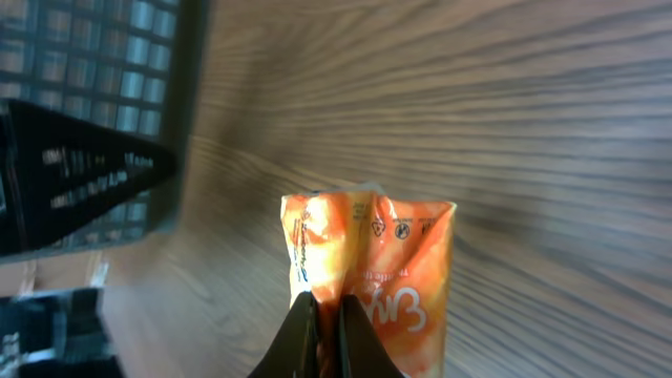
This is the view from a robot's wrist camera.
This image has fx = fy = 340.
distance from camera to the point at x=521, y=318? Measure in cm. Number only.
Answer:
15.5
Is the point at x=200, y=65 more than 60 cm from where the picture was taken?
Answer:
no
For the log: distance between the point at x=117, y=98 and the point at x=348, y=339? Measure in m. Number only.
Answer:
0.399
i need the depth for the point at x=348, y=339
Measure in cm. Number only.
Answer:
6.7
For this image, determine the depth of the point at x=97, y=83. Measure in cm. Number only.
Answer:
34.8
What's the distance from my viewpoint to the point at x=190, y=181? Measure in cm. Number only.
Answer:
42.7
